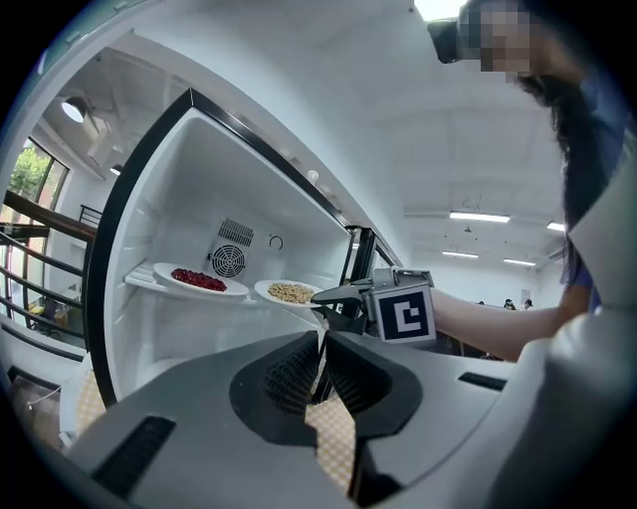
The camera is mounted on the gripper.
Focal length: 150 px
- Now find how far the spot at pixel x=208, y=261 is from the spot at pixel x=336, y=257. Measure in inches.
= 12.2
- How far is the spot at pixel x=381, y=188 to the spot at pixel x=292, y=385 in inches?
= 120.6
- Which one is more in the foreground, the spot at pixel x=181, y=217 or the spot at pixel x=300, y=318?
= spot at pixel x=181, y=217
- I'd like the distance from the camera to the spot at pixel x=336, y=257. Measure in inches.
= 14.6
